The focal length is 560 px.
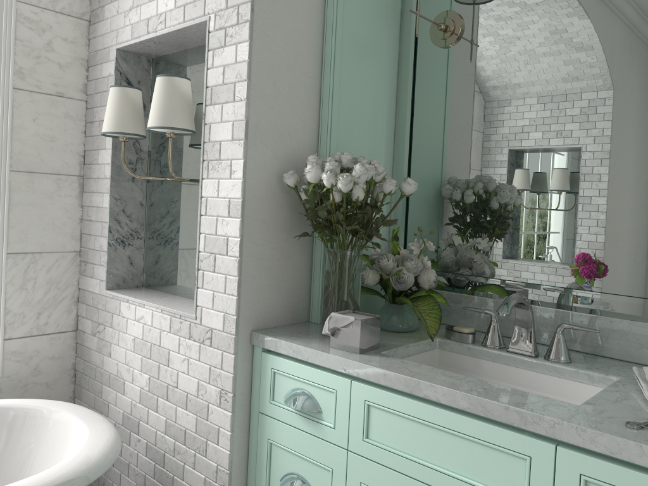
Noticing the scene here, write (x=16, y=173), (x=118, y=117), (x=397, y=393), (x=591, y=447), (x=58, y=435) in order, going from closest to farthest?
(x=591, y=447) < (x=397, y=393) < (x=58, y=435) < (x=118, y=117) < (x=16, y=173)

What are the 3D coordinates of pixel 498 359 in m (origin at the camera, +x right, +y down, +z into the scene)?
(0.58, 0.47, 1.86)

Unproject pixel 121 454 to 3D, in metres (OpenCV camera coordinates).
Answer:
(-0.87, 1.02, 2.43)

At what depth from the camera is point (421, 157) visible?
2.36 meters

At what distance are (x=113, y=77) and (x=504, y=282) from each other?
190 cm

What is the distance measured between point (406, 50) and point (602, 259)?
1158mm

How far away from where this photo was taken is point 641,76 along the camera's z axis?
5.91 feet

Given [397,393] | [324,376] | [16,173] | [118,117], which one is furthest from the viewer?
[16,173]

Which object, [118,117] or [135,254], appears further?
[135,254]

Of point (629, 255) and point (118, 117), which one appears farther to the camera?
point (118, 117)

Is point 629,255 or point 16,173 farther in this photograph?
point 16,173

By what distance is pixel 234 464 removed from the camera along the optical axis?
1944 mm

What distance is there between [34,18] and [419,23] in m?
1.71

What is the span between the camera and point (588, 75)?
191 cm

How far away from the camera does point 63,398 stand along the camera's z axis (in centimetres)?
270

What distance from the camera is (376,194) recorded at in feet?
6.31

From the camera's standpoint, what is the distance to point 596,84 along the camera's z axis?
74.6 inches

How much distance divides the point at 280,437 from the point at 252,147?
982mm

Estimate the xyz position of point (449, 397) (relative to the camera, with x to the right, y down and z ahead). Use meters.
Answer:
(0.32, 0.46, 1.44)

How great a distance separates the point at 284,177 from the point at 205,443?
100 centimetres

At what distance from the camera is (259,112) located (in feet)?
6.38

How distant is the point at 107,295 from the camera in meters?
2.53

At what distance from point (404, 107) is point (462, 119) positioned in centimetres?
28
